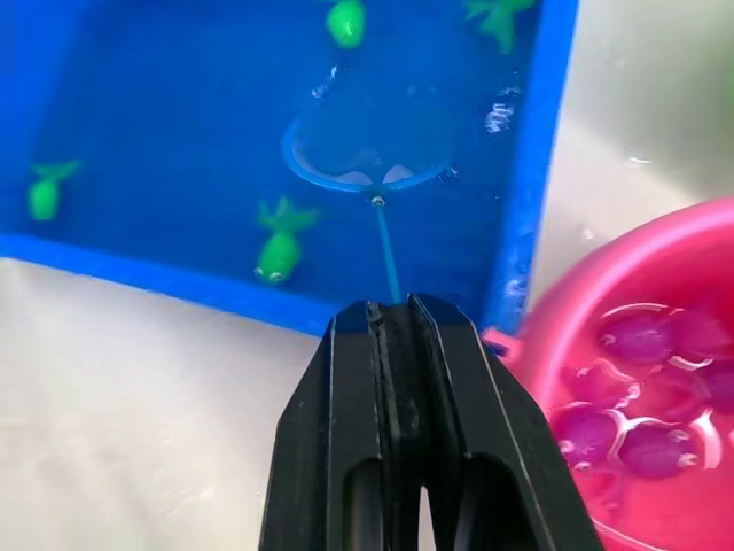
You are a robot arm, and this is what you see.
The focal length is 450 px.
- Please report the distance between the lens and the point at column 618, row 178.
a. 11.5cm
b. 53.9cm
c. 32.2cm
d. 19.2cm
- d. 19.2cm
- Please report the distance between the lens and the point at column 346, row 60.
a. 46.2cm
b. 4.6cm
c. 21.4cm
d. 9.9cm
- c. 21.4cm
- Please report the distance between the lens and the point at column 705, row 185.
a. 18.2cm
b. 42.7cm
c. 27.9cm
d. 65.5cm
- a. 18.2cm
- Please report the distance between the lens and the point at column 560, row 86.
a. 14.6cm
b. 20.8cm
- a. 14.6cm
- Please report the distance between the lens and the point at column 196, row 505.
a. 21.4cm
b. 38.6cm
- a. 21.4cm
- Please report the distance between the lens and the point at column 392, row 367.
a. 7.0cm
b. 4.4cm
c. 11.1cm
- a. 7.0cm
